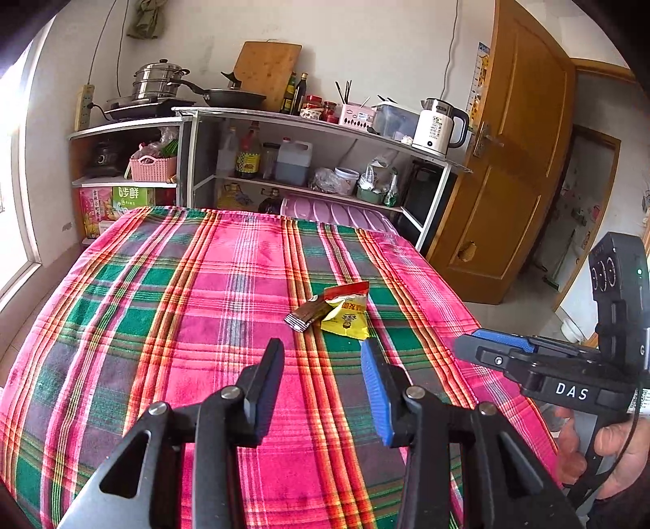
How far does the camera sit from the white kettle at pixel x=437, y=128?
75.8 centimetres
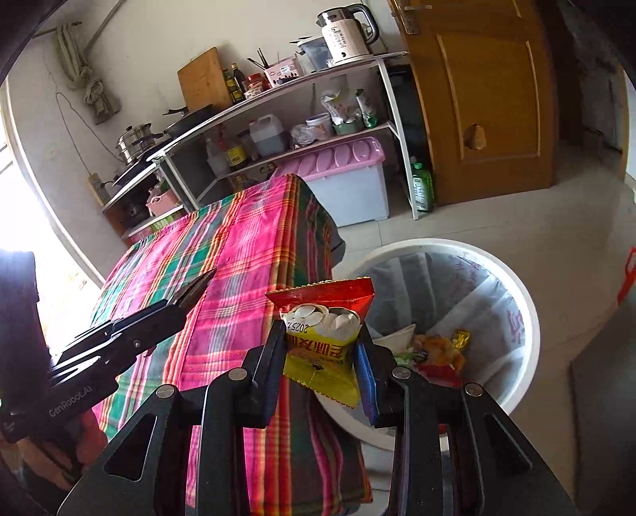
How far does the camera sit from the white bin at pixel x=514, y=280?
19.9 centimetres
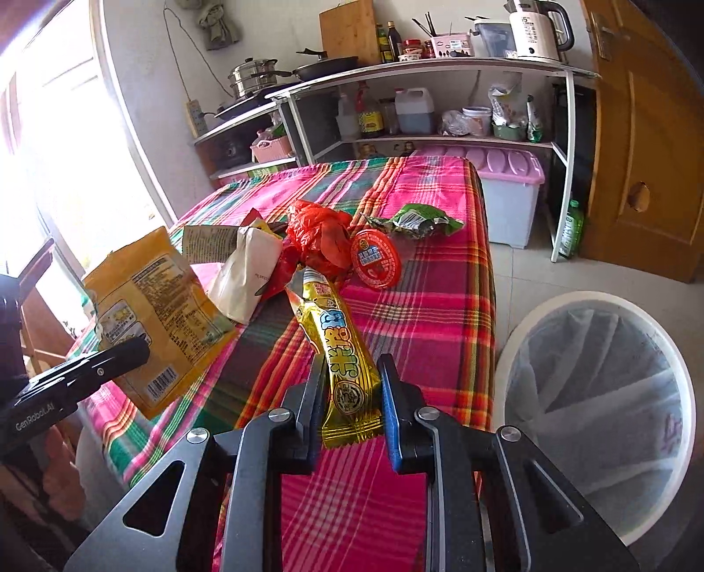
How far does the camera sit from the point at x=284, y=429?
7.4 centimetres
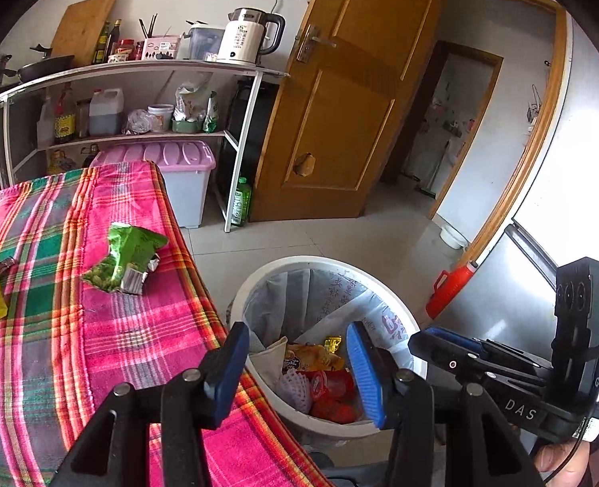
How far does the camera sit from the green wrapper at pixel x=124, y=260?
16.3 centimetres
